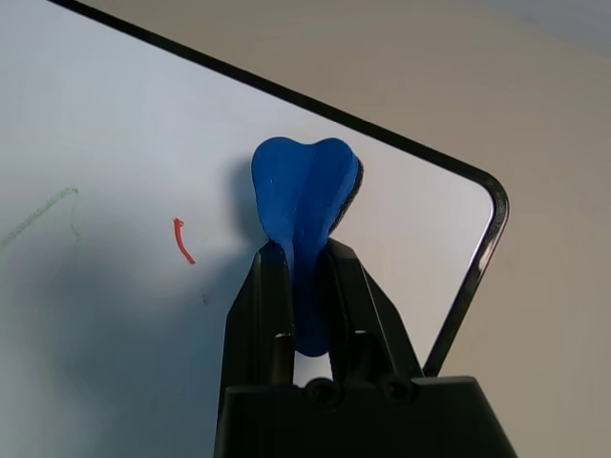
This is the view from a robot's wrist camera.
Of point x=223, y=227 and the blue eraser located at x=304, y=205, the one with the larger depth is point x=223, y=227.
Seen from the camera, point x=326, y=405 lies at a depth of 6.6 centimeters.
The depth of point x=345, y=428 is 6.1 centimeters.
Depth comparison of point x=420, y=198 and point x=279, y=259: the farther is point x=420, y=198.
From the lens, point x=156, y=247 is about 18.7 centimeters away.
The camera sees point x=278, y=300 at a depth of 9.6 centimeters.
